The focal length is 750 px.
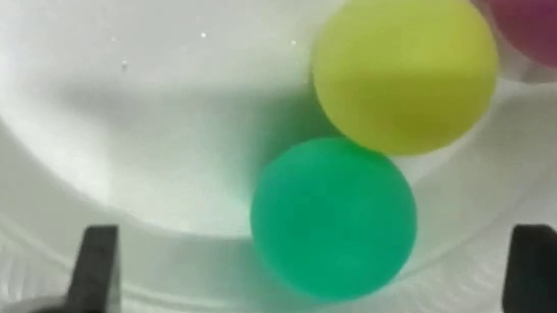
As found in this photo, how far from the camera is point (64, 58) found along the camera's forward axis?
7.08 inches

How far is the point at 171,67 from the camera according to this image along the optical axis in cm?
18.8

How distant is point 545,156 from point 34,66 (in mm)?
136

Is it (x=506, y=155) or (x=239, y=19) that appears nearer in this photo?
(x=239, y=19)

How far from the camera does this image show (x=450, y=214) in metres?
0.218

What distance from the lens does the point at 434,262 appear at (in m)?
0.218

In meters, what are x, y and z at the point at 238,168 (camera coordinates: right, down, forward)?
(-0.011, 0.003, 0.203)

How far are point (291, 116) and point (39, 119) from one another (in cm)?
6.6

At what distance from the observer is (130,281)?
0.659 ft

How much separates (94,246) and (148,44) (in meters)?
0.063

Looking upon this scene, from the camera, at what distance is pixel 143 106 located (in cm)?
19.0

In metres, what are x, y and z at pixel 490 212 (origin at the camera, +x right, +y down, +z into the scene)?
(0.057, 0.015, 0.216)

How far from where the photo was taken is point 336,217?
0.576 feet

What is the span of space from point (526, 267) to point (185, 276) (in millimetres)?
89

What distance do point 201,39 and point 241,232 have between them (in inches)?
2.26

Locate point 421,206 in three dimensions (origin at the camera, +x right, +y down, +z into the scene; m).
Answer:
(0.040, 0.014, 0.220)

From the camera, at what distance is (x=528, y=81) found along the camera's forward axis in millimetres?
212

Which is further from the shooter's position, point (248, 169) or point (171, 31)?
point (248, 169)

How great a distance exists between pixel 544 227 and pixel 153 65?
96mm

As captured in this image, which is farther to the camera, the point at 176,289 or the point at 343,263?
the point at 176,289

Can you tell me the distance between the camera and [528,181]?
0.697 feet
